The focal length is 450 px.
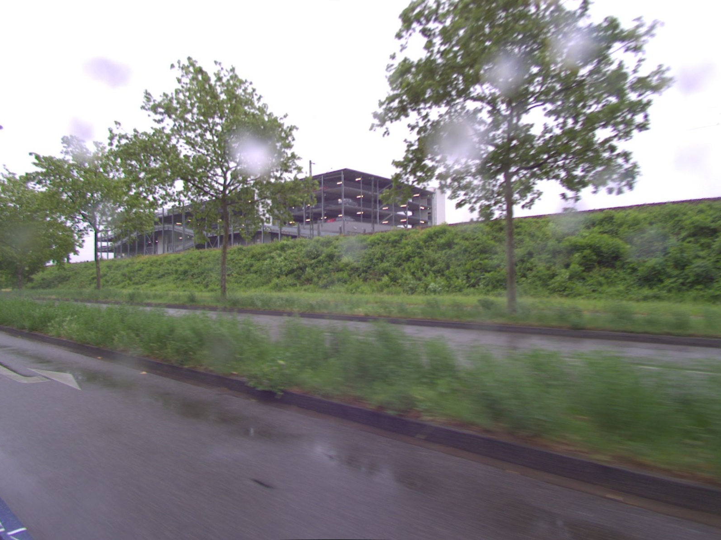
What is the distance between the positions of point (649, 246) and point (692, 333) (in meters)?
16.9

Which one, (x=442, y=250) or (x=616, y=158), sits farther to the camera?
(x=442, y=250)

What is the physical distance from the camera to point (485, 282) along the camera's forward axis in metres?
27.3

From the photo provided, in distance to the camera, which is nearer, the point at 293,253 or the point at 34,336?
the point at 34,336

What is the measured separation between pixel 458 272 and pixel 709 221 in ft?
44.0

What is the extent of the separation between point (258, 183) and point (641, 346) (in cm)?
2033

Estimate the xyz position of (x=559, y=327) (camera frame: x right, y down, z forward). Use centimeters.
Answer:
(483, 136, 1124)

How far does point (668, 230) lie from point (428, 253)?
1464 centimetres

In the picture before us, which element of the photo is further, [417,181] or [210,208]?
[210,208]

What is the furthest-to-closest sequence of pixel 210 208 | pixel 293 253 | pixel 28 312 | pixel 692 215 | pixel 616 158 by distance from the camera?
1. pixel 293 253
2. pixel 692 215
3. pixel 210 208
4. pixel 616 158
5. pixel 28 312

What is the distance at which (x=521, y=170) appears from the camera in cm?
1413

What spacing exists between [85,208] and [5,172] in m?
18.8

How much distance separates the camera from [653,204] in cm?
2973

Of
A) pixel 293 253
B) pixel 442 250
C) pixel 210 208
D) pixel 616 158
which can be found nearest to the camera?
pixel 616 158

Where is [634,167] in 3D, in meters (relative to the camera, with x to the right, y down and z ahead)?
(8.23, -3.00, 14.01)

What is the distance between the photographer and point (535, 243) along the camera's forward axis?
29420mm

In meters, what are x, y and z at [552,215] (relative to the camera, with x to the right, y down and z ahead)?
(13.97, -3.86, 33.58)

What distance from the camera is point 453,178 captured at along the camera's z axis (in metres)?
17.2

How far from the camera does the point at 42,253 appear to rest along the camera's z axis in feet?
137

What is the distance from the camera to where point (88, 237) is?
3497 centimetres

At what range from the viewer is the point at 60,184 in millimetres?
30880

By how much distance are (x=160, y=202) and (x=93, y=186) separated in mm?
6780

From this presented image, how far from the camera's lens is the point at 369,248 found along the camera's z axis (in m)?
39.0
